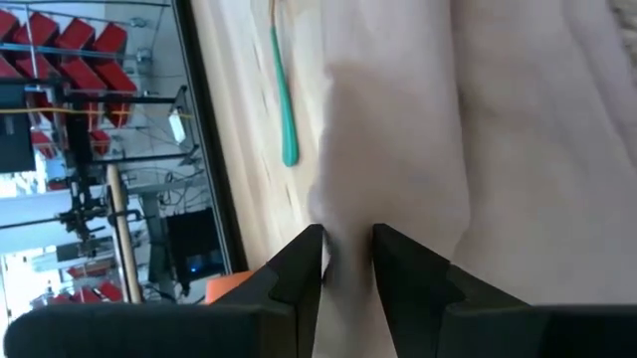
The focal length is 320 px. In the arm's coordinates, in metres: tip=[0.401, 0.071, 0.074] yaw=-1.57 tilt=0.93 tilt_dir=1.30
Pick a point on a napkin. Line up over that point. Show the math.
Napkin: pixel (347, 234)
Where the gripper would land: (350, 238)
Offset right in the image ~ -0.001 m
Offset up in the image ~ 0.001 m
Image right, in the arm's axes = (cos(yaw), sin(yaw)) = (cos(-1.57), sin(-1.57)) = (0.001, -1.000)
Image up, in the arm's axes = (-sin(yaw), cos(yaw)) = (1.000, 0.001)
Move = offset right * image right + offset up * image up = -0.001 * (0.001, -1.000) + 0.001 * (1.000, 0.001) = (0.001, 0.001) m
New position = tip + move = (0.401, 0.071) + (0.001, 0.001) = (0.402, 0.072) m
Length of the move = sqrt(0.001**2 + 0.001**2) = 0.001 m
Lined up before moving (within 0.02 m)? 0.001 < 0.02, so yes
